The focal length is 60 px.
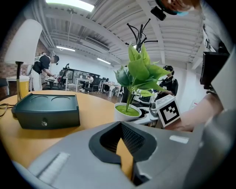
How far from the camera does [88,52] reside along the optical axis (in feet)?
12.31

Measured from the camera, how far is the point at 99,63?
183.58 inches

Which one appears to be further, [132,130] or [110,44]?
[110,44]

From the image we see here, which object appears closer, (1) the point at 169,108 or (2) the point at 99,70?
(1) the point at 169,108

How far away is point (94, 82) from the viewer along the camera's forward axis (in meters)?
2.47

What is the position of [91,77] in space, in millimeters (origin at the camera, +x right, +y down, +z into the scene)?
(-1804, -1063, 3243)

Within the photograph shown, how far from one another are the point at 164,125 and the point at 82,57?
18.705 ft

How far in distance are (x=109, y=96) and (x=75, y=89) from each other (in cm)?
243.0

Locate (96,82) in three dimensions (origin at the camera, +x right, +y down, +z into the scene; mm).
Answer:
(-1079, -554, 2448)

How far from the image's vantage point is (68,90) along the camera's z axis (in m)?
2.60

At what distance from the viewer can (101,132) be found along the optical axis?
7.0 centimetres

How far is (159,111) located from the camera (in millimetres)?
137

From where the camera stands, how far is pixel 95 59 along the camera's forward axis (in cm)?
428.8

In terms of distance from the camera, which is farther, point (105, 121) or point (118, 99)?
point (118, 99)

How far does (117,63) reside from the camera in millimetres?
4642

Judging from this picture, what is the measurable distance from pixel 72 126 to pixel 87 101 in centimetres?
26.1

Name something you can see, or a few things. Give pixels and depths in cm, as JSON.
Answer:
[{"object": "pot", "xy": [127, 111], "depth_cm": 21.8}]

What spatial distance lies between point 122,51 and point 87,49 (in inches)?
104.21
